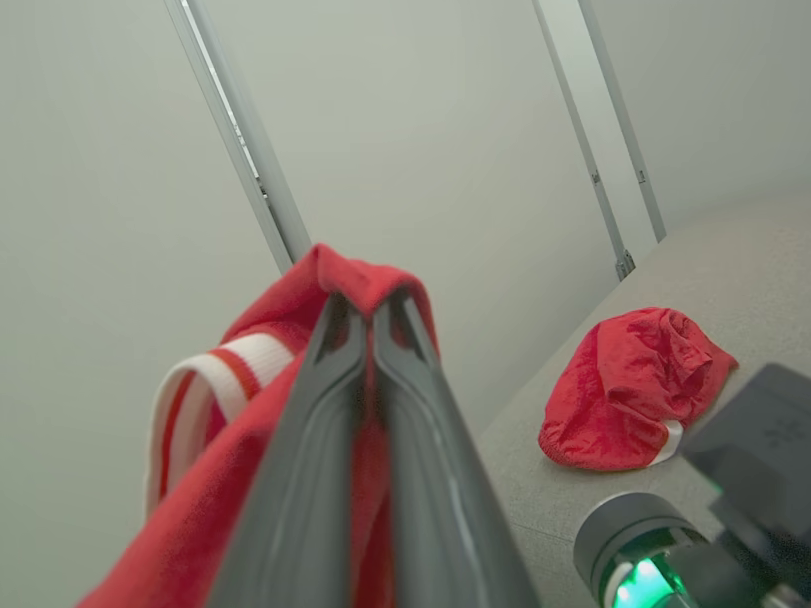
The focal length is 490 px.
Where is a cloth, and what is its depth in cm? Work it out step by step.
Location: (646, 374)
Endpoints: (575, 466), (687, 317)
Apparent size = √((687 − 575)² + (466 − 317)²) = 186 px
Physical size ≈ 19.2 cm
Depth = focal length × physical size ÷ apparent size = 490 × 19.2 ÷ 186 = 50.6 cm
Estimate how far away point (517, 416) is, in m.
0.650
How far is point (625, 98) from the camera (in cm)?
128.6
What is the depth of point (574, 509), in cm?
46.6
